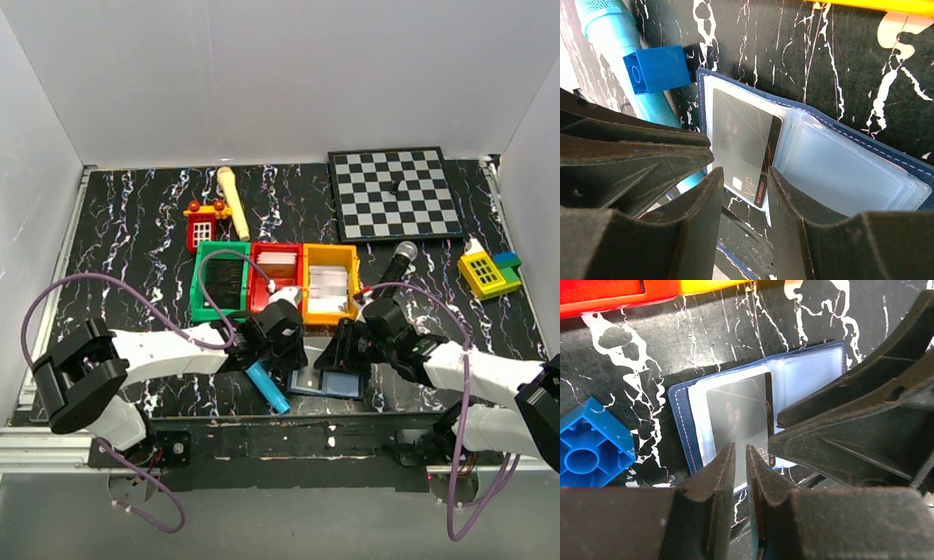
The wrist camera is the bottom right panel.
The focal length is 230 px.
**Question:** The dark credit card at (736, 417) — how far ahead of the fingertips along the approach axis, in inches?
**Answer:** 1.1 inches.

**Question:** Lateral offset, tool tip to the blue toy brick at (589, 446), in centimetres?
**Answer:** Left by 6.8 centimetres.

